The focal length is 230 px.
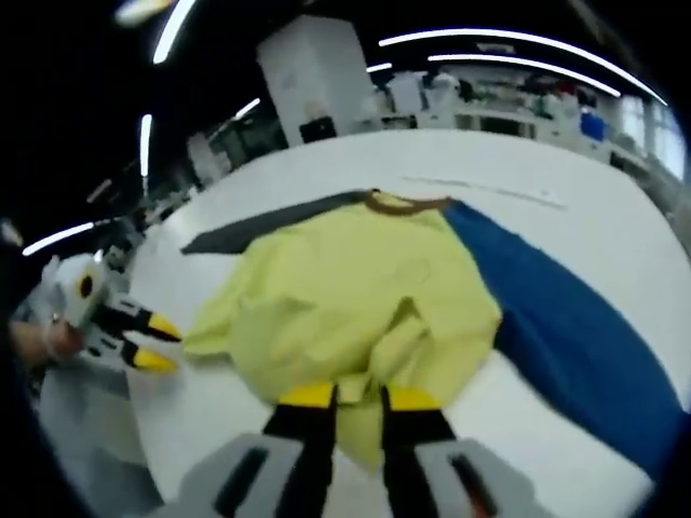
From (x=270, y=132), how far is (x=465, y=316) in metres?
5.201

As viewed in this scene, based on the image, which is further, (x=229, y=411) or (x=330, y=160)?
(x=330, y=160)

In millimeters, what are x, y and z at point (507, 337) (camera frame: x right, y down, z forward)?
(104, 40, 125)

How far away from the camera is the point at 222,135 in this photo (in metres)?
3.919

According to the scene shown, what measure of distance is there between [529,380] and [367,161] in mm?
564

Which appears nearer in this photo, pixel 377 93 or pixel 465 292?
pixel 465 292

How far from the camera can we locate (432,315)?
15.5 cm

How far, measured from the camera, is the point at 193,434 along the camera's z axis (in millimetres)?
125

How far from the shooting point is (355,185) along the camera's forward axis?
0.410 metres

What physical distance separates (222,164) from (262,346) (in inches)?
229.62

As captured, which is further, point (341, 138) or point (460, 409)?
point (341, 138)

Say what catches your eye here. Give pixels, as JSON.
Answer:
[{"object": "blue panel", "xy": [572, 324]}]

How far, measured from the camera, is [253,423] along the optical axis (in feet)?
0.430

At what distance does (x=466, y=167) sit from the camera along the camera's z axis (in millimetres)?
371

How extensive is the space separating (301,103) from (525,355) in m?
3.095

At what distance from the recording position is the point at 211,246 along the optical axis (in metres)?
0.393

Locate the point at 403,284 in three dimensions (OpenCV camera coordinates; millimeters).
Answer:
(41, 6, 192)

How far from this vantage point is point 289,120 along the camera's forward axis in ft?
7.849
